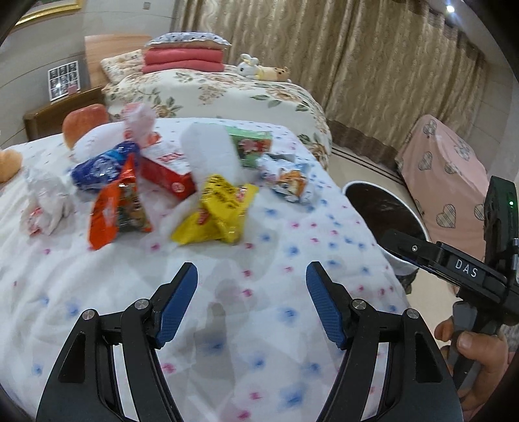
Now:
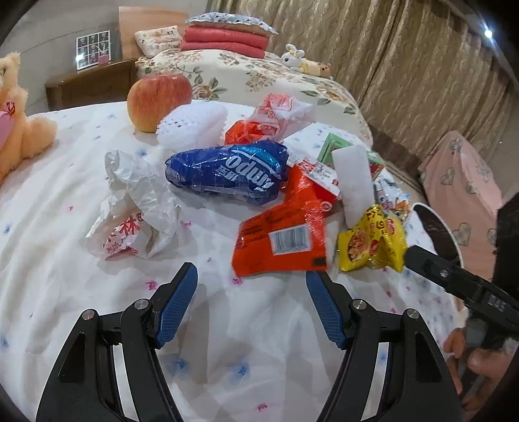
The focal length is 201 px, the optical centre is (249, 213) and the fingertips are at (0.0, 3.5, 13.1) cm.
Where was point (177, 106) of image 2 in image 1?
[89, 131]
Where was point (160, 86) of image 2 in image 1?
[78, 117]
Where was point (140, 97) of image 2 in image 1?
[68, 127]
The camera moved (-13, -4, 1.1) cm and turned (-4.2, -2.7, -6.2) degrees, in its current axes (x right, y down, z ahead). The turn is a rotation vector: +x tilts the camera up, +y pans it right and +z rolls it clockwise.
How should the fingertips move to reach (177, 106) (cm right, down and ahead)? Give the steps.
In image 1: (89, 131)
Lens distortion: too large to triangulate
Estimated depth ≈ 20.9 cm
Right of the camera ≈ -8.8 cm
Down from the camera ≈ -13.1 cm
From the fingertips = (right, down, depth) − fingertips = (-8.8, -13.1, 20.9) − (0.0, 3.5, 13.1) = (-8.8, -16.6, 7.8) cm
Between the fingers? no
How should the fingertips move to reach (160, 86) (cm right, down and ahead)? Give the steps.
In image 1: (78, 117)
Lens distortion: too large to triangulate
Estimated depth ≈ 18.3 cm
Right of the camera ≈ -10.4 cm
Down from the camera ≈ -14.8 cm
From the fingertips = (right, down, depth) − fingertips = (-10.4, -14.8, 18.3) − (0.0, 3.5, 13.1) = (-10.4, -18.3, 5.2) cm
Between the fingers? no
